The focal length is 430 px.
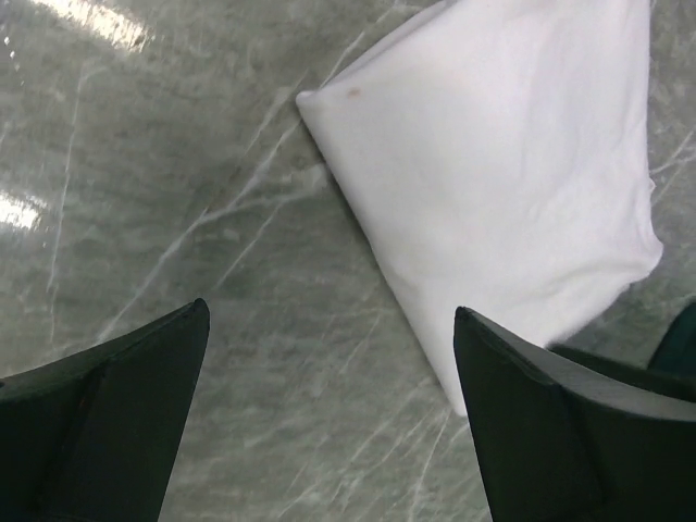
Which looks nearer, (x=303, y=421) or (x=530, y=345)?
(x=530, y=345)

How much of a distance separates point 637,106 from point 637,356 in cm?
30.6

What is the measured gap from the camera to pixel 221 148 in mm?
201

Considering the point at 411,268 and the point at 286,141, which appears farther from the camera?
the point at 411,268

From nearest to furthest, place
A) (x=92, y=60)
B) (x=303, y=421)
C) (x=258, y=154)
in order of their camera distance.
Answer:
(x=92, y=60) < (x=258, y=154) < (x=303, y=421)

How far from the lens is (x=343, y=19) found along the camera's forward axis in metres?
0.206

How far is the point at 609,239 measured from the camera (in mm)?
293

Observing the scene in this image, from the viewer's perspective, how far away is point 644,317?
445 millimetres

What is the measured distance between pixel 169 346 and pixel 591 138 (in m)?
0.275

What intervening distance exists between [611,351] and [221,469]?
396 millimetres

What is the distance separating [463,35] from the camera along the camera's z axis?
210 millimetres

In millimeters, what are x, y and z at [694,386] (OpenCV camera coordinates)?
(199, 70, 241)

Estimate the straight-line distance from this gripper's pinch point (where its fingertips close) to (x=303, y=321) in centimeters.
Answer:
10.8

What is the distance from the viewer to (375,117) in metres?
0.206

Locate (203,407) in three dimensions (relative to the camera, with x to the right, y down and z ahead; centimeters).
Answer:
(-8.2, 8.2, 24.3)

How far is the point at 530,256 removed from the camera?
0.871 ft

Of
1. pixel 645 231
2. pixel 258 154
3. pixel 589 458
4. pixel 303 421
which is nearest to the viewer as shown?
pixel 589 458

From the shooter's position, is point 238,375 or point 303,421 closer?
point 238,375

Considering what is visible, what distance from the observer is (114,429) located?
0.298 ft

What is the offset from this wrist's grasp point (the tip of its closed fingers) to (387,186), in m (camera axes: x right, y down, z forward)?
(0.027, -0.058, 0.072)

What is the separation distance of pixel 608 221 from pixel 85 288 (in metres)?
0.318

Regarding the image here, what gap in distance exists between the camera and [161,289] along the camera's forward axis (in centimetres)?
21.0

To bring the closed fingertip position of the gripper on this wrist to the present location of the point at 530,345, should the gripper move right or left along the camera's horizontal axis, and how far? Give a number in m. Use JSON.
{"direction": "right", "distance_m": 0.051}

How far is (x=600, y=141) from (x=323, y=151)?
0.189 meters

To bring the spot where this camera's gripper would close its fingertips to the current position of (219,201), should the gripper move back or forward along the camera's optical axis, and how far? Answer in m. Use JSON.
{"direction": "forward", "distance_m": 0.060}

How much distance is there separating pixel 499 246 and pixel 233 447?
204 mm

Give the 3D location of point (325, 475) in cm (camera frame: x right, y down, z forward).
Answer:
(-1.5, 15.4, 30.7)
